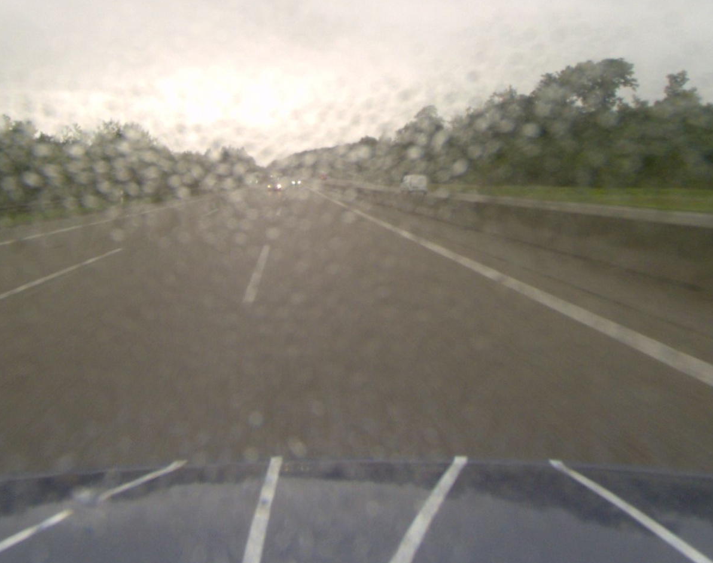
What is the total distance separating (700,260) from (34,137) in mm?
33953

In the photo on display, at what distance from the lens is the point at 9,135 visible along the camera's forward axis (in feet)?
92.6

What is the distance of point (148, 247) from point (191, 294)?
6338mm

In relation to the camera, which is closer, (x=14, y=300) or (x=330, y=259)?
(x=14, y=300)

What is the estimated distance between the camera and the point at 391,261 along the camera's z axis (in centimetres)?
1103

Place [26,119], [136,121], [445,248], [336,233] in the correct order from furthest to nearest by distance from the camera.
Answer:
[136,121] → [26,119] → [336,233] → [445,248]

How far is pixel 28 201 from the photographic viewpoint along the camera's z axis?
2980cm

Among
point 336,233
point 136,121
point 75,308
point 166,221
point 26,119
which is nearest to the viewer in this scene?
point 75,308

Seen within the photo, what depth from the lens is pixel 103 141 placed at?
1701 inches

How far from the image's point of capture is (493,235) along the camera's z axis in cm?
1460

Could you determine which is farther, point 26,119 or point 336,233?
point 26,119

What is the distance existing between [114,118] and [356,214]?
116 feet

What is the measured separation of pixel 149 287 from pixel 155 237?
26.5ft

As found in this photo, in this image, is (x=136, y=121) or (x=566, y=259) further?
(x=136, y=121)

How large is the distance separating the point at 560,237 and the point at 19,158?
30548mm

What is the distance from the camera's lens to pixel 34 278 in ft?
30.4

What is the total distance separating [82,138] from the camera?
142ft

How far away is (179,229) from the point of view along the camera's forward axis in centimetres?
1846

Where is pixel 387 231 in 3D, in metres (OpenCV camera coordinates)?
(0.79, -1.53, 16.54)

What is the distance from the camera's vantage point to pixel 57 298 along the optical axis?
25.5 feet

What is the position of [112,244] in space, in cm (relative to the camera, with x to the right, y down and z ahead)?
(-675, -96, 1416)

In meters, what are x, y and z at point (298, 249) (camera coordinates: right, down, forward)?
(-1.46, -0.77, 12.80)

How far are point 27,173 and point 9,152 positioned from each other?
159 centimetres
